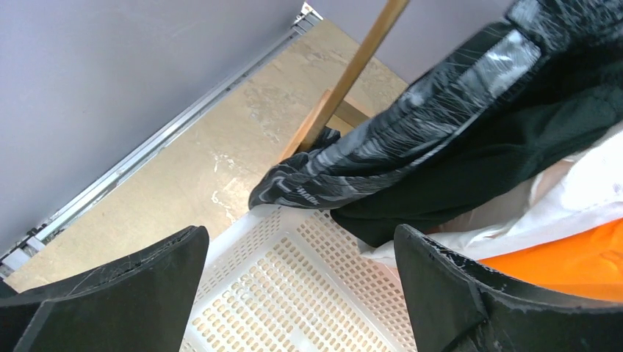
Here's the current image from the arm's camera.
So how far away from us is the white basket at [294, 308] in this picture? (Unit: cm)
44.7 cm.

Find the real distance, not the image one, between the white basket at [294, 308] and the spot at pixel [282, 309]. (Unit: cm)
1.8 cm.

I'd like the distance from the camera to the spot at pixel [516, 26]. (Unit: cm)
12.2 cm.

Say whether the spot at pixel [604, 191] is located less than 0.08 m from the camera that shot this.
Nope.

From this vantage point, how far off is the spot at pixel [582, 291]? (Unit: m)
0.192 m.

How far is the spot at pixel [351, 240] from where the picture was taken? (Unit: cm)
51.0 cm.

